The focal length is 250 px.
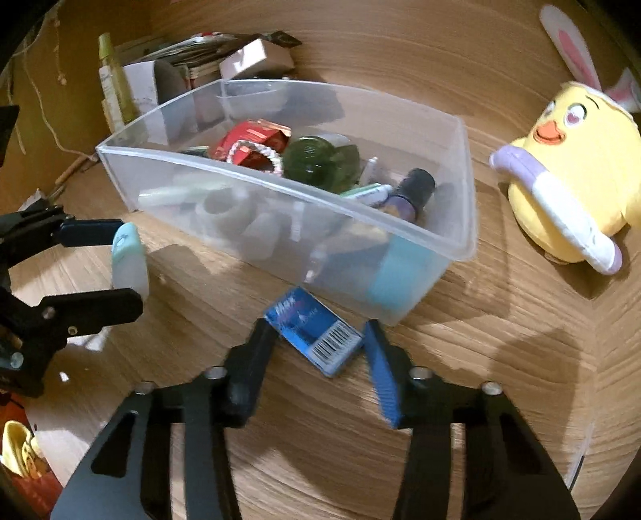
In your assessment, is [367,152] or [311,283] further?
[367,152]

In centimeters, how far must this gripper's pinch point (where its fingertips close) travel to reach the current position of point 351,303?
2.4

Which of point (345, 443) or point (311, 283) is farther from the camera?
point (311, 283)

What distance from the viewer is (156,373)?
0.11 m

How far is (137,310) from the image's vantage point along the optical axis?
0.09 meters

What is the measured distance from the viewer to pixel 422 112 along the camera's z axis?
0.527 feet

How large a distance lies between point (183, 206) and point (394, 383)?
5.86 inches

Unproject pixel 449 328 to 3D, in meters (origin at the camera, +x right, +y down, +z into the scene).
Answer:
(0.079, 0.037, 0.129)

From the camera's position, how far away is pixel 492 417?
5.0cm

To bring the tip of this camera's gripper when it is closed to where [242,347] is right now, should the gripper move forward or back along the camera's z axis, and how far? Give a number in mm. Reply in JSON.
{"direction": "back", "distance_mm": 36}

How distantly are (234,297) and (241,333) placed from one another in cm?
2.4

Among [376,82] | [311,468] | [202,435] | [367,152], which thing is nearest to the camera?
[202,435]

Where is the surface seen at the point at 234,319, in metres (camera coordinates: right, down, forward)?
(-0.046, 0.030, 0.132)

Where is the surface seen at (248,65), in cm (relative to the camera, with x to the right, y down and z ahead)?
(-8.1, -24.2, 21.7)

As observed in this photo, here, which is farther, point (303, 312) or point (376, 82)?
point (376, 82)

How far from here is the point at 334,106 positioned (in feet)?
0.63

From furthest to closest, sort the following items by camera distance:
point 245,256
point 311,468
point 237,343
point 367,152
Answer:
point 367,152
point 245,256
point 237,343
point 311,468

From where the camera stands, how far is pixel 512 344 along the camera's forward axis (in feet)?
0.39

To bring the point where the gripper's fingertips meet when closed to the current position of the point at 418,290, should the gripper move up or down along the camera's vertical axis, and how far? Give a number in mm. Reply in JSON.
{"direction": "up", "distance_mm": 26}

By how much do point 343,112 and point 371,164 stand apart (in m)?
0.06

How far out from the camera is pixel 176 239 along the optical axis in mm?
167

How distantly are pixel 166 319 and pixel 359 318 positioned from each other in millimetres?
115

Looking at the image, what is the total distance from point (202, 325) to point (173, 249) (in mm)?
70

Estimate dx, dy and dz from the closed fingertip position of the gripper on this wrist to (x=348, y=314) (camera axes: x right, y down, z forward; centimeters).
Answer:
(1.7, -0.9, 0.6)

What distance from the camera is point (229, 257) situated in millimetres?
159

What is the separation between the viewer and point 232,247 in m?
0.15

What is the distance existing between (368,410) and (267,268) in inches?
3.85
